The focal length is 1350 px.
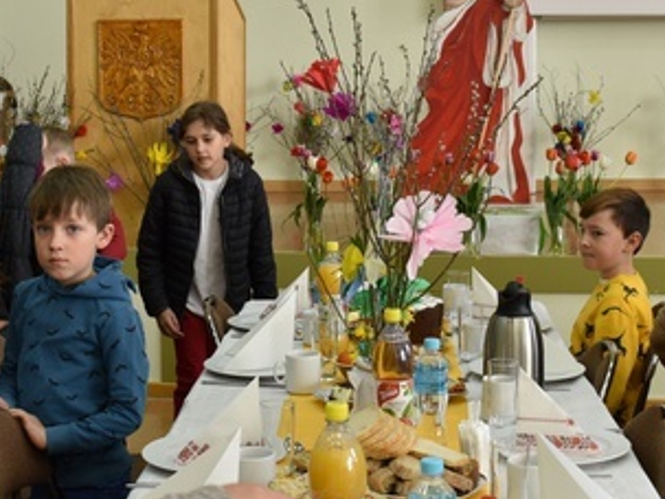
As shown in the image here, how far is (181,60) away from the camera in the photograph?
254 inches

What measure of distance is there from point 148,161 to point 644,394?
3.41 m

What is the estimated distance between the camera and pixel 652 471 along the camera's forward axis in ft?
8.64

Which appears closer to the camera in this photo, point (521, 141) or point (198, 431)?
point (198, 431)

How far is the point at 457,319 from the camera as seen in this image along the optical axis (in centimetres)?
378

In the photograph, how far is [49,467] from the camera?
286 cm

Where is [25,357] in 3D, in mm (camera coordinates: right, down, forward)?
(-690, 240, 3040)

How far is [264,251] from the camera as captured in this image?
5197 mm

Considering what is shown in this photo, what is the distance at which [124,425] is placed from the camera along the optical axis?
291cm

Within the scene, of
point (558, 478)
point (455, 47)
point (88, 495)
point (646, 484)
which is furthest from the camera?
point (455, 47)

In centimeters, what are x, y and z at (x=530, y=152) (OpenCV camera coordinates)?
(133, -66, 912)

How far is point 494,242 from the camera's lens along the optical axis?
6630 mm

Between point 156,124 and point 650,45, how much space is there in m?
4.13

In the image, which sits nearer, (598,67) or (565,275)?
(565,275)

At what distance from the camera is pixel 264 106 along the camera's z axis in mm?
9392

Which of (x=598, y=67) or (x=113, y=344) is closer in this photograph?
(x=113, y=344)

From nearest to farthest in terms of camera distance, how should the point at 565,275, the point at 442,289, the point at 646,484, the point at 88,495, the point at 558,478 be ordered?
1. the point at 558,478
2. the point at 646,484
3. the point at 88,495
4. the point at 442,289
5. the point at 565,275

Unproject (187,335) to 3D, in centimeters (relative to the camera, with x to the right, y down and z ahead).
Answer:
(-55, 32, 517)

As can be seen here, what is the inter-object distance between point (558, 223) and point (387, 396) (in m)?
4.35

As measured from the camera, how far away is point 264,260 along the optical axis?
5207 mm

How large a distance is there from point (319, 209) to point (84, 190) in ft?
10.3

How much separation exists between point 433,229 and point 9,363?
1.19m

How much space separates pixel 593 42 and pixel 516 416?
281 inches
